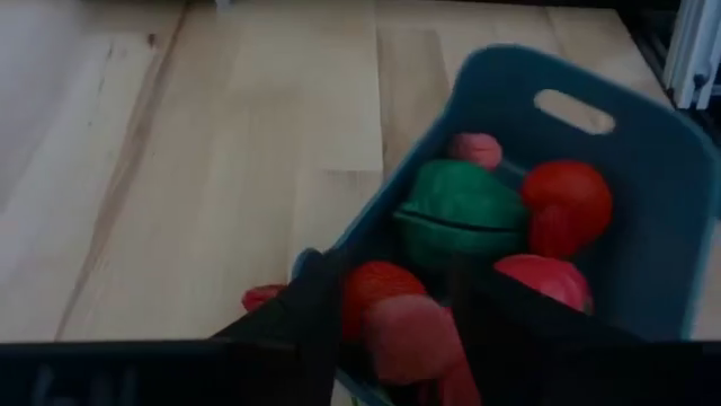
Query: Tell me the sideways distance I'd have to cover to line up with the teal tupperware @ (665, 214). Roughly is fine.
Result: Just about 4 in right.
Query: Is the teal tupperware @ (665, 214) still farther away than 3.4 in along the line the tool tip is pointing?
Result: no
